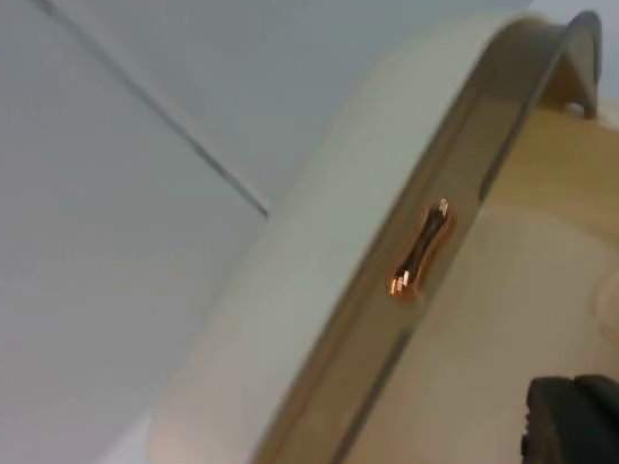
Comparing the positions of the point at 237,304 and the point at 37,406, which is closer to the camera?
the point at 237,304

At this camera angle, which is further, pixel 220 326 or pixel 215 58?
pixel 215 58

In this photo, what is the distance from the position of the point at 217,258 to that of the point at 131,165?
0.123 meters

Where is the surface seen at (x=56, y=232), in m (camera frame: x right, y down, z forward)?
(-0.178, 0.000, 0.488)

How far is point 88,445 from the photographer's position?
0.612m

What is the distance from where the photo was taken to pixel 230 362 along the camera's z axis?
11.61 inches

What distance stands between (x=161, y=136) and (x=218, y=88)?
5.6 centimetres

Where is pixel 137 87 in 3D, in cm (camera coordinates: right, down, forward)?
(-11.8, -9.9, 47.7)

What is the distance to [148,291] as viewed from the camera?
0.562 meters

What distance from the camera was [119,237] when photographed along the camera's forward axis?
1.711ft

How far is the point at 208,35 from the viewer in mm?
491

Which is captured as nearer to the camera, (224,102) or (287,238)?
(287,238)

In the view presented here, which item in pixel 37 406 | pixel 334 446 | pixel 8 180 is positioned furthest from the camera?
pixel 37 406

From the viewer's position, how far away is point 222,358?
0.980 feet

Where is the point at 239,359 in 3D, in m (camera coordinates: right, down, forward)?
(-0.030, 0.054, 0.293)

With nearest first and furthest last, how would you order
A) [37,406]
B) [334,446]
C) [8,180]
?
[334,446], [8,180], [37,406]

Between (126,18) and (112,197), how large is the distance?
4.97 inches

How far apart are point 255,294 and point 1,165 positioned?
0.762 feet

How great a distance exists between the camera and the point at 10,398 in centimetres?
53.3

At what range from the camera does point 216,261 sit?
58.9 cm

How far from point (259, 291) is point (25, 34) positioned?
0.788ft

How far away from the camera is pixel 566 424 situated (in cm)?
9.9
